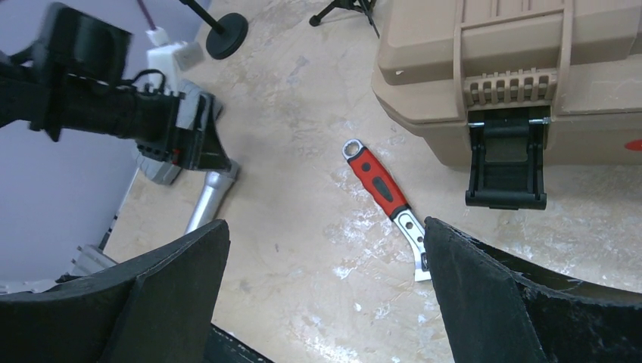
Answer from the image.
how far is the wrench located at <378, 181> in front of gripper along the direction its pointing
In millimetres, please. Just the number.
210

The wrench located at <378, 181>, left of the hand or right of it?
right

